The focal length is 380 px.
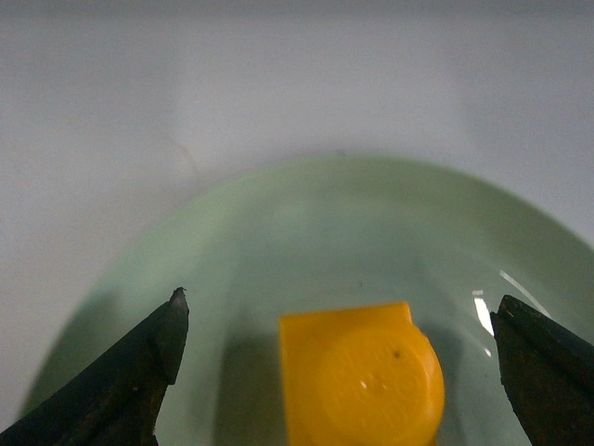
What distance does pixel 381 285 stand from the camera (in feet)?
0.417

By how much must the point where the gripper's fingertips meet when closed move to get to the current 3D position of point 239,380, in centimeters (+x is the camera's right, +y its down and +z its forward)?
(-2.9, 2.1, 1.3)

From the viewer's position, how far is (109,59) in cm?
16.4

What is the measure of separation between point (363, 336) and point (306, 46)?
14.1 cm

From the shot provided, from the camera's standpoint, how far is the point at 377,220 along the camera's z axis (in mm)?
132

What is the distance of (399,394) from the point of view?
0.080m

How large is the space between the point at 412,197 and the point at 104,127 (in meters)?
0.123

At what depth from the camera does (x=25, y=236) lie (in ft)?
0.435

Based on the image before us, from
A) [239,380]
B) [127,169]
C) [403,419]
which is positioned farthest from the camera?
[127,169]

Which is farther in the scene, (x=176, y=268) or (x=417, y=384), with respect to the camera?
(x=176, y=268)

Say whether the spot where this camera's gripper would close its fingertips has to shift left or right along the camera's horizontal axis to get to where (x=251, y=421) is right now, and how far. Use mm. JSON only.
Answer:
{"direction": "left", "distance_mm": 25}

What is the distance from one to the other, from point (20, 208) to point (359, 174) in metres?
0.123

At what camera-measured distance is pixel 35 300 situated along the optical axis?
12.5 centimetres

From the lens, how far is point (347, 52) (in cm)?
17.3

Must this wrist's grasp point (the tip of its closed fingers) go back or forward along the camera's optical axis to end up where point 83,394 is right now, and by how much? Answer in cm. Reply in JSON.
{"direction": "back", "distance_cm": 3.3}

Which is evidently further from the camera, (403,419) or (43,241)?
(43,241)

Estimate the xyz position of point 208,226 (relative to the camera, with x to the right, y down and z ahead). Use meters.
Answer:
(-0.032, -0.002, 0.121)

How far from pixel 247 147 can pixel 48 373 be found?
9.8 cm

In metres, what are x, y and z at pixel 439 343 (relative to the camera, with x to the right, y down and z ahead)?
(0.041, 0.035, 0.121)

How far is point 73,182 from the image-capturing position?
141 millimetres

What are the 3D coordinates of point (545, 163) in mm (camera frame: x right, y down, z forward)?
(97, -29, 157)

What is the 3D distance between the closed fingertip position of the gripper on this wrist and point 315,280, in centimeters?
2.7

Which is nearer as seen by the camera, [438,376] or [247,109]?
[438,376]

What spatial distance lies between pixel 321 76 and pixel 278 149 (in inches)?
1.69

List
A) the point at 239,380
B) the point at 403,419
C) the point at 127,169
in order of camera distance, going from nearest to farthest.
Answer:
the point at 403,419, the point at 239,380, the point at 127,169

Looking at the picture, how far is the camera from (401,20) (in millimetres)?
183

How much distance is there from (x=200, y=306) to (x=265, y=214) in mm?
36
